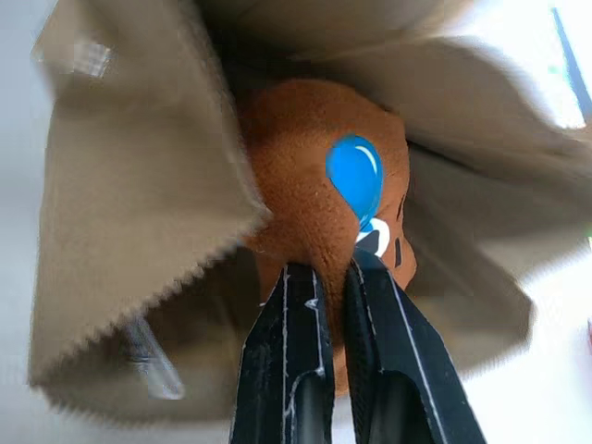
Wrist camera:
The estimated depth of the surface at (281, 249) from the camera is 9cm.
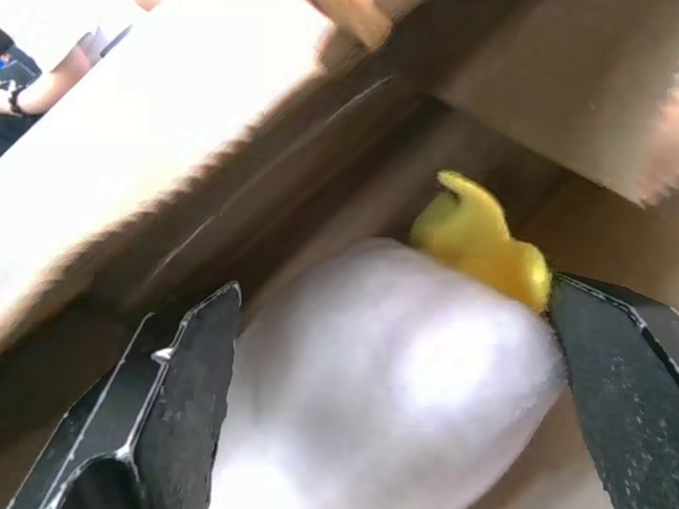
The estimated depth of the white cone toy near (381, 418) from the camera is 9cm.
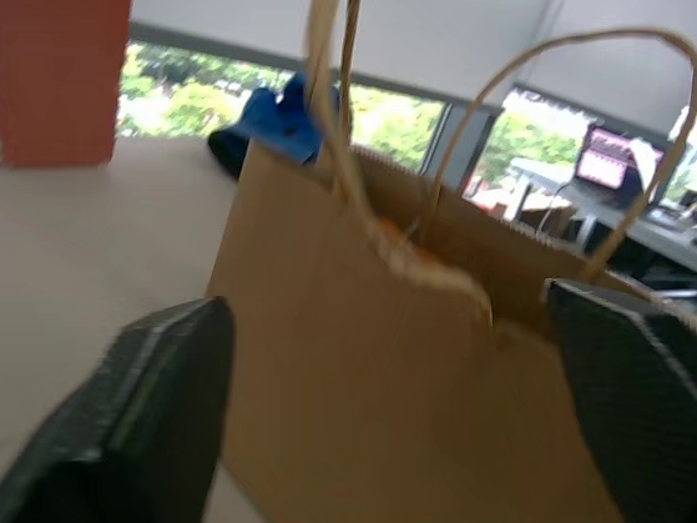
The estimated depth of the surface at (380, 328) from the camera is 17cm.
